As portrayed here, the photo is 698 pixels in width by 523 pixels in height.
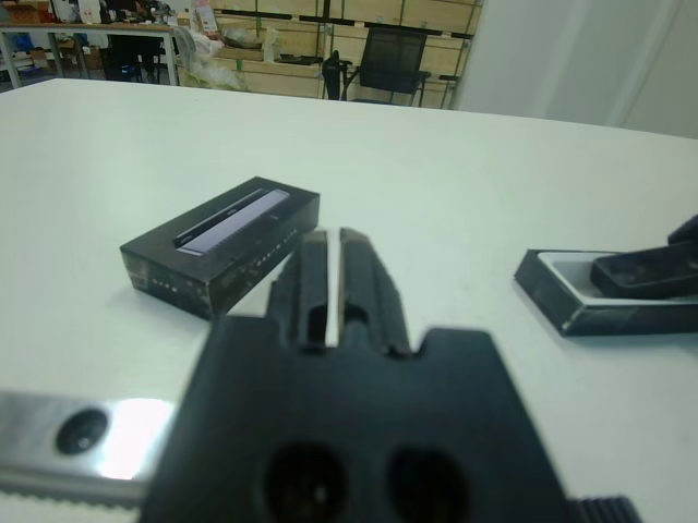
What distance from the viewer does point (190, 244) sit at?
0.547 ft

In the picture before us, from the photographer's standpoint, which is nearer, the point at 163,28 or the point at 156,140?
the point at 156,140

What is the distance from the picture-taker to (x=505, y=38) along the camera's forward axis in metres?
2.292

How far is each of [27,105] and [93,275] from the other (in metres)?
0.463

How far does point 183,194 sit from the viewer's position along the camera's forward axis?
0.265 m

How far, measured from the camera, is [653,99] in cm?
221.9

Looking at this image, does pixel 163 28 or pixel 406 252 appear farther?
pixel 163 28

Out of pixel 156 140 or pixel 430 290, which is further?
pixel 156 140

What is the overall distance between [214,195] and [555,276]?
246 mm

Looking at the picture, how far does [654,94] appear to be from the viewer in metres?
2.212

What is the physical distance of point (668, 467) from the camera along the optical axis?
11.5 cm

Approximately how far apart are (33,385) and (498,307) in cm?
22.2

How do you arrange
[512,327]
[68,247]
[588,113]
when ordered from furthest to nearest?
1. [588,113]
2. [68,247]
3. [512,327]

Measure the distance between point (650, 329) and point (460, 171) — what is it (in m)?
0.238

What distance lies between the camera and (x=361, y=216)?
25.9cm

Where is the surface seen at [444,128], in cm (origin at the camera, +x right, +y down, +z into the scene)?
(18.6, -22.0, 52.4)

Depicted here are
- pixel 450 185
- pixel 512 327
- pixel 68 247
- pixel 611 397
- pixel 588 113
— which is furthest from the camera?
pixel 588 113

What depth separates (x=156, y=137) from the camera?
1.217 feet

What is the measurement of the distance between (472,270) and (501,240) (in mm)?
56

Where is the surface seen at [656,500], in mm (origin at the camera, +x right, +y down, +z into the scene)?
(115, 84, 106)

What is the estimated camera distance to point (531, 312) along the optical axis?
0.182 metres

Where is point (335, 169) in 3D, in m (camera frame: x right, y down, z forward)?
(0.006, -0.098, 0.337)

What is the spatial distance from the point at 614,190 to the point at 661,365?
0.284m
